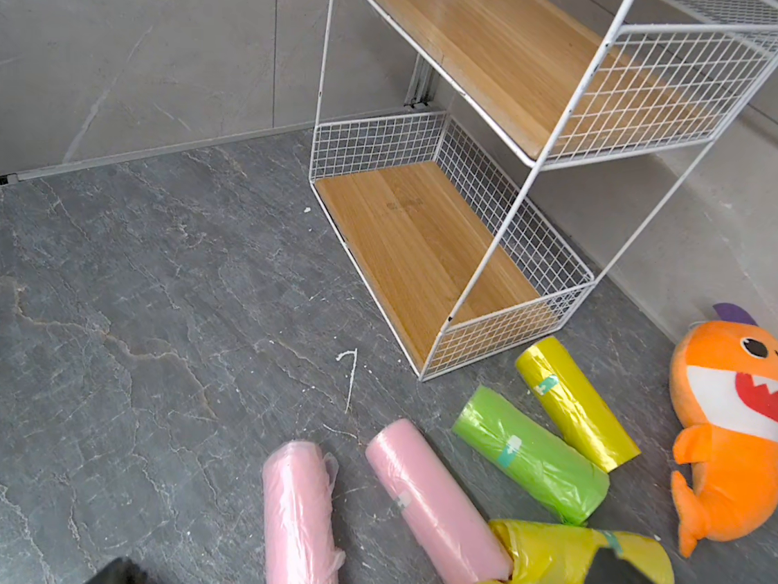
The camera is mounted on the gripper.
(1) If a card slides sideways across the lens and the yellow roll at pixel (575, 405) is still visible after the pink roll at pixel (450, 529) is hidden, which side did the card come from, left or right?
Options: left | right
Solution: left
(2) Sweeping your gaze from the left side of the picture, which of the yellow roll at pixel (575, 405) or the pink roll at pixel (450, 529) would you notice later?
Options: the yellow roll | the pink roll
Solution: the yellow roll
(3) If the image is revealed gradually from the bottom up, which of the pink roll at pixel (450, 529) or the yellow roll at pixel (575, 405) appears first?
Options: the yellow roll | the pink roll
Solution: the pink roll
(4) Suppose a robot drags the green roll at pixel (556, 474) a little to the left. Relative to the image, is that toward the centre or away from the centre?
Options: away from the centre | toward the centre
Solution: toward the centre
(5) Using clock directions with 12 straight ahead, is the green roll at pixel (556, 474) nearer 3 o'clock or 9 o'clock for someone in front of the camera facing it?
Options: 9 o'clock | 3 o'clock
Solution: 9 o'clock
